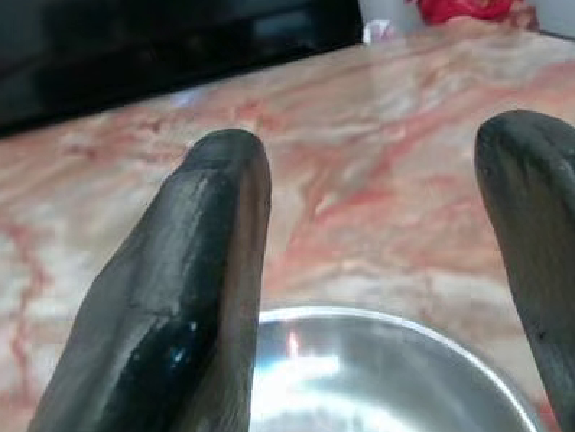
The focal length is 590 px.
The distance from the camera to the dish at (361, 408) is 0.223 m.
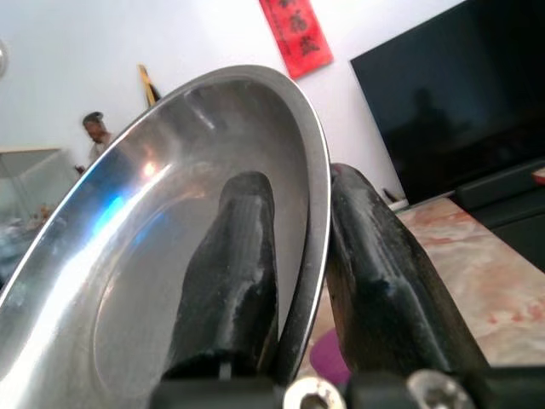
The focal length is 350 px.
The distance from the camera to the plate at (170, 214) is 0.195 m.
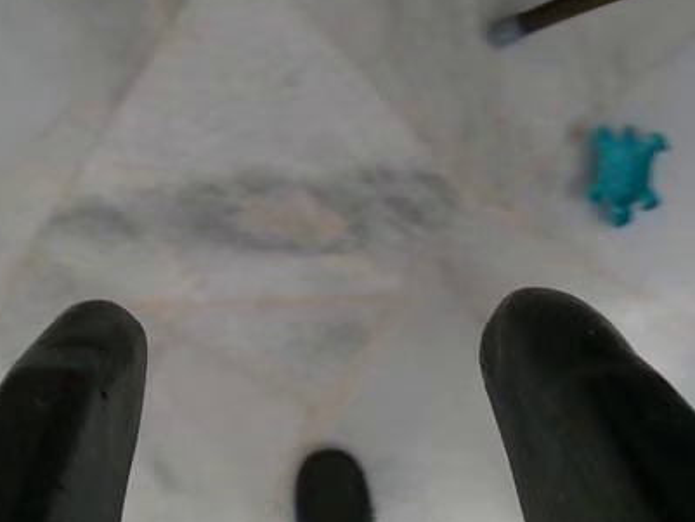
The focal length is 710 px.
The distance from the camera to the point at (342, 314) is 0.653 m.
